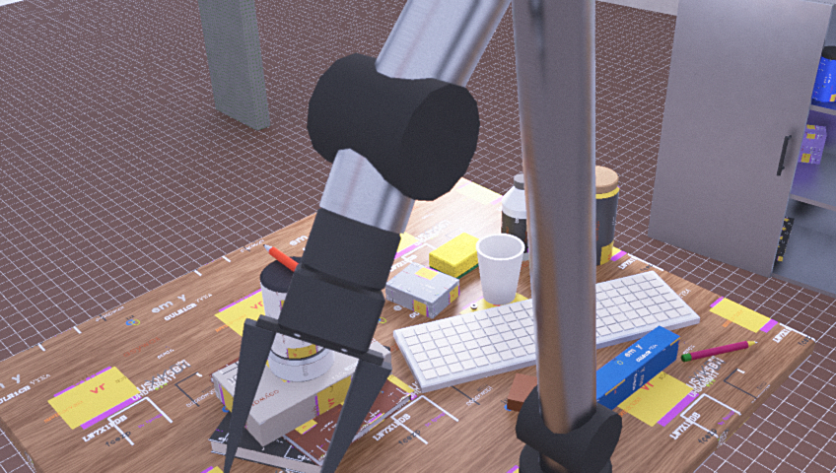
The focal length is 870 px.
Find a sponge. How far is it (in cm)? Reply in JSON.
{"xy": [455, 256], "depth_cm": 140.4}
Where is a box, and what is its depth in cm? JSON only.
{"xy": [422, 290], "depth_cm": 133.2}
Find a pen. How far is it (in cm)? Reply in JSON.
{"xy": [717, 351], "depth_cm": 122.7}
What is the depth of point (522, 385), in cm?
116.4
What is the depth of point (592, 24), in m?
0.670
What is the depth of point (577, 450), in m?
0.945
